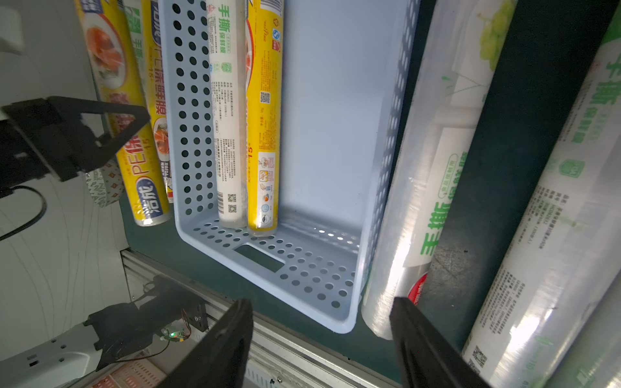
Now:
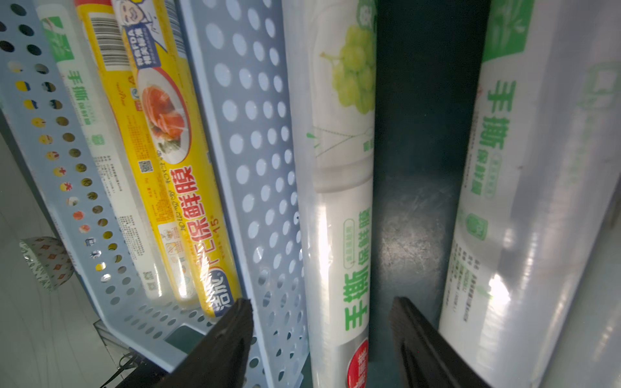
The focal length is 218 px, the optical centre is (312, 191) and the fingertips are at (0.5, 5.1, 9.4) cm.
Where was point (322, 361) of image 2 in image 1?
[386, 279]
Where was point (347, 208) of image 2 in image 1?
[457, 144]
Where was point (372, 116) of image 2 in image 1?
[492, 74]
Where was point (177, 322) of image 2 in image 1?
[241, 241]
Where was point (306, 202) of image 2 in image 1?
[418, 136]
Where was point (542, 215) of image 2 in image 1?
out of view
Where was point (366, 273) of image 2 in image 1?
[448, 208]
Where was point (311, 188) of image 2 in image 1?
[429, 123]
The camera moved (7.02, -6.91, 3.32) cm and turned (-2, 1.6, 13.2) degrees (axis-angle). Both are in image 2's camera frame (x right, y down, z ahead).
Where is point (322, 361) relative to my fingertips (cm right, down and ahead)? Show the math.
In image 1: (386, 279)
Lens distortion: small
With the camera's turn undone = (386, 279) rotated by (2, -1.6, -13.2) degrees = (395, 252)
Parallax in y = 252 - 361 = -109 px
Pixels from centre = 252 - 191 = 61 px
Depth = (focal length * move down - pixels from centre * move ahead) / parallax = (218 * (-6.91) - 61 * 3.32) / (-109) = (-1506.38 - 202.52) / (-109) = -1708.9 / (-109) = 15.7 cm
Right of the camera: about 0.7 cm
Down from the camera: about 11.5 cm
From the fingertips = (right, down, depth) - fingertips = (0.7, 11.5, 15.7) - (0.5, 5.1, 9.4) = (0.2, 6.4, 6.3) cm
Is that point where the fingertips would close? no
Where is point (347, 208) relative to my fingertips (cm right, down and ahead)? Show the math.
In image 1: (457, 144)
Lens distortion: small
With the camera's turn undone = (457, 144) rotated by (2, -1.6, -13.2) degrees = (435, 106)
Parallax in y = 106 - 208 = -102 px
Pixels from centre = 106 - 191 = -85 px
Depth = (focal length * move down - pixels from centre * move ahead) / parallax = (218 * (-6.91) - (-85) * 3.32) / (-102) = (-1506.38 - (-282.2)) / (-102) = -1224.18 / (-102) = 12.0 cm
Right of the camera = (x - centre x) * depth / focal length = (347 - 312) * 12.0 / 218 = 1.9 cm
Down from the camera = (y - centre y) * depth / focal length = (208 - 191) * 12.0 / 218 = 0.9 cm
From the fingertips = (right, down, depth) - fingertips = (1.9, 0.9, 12.0) - (0.5, 5.1, 9.4) = (1.4, -4.2, 2.6) cm
Is that point where the fingertips would close? no
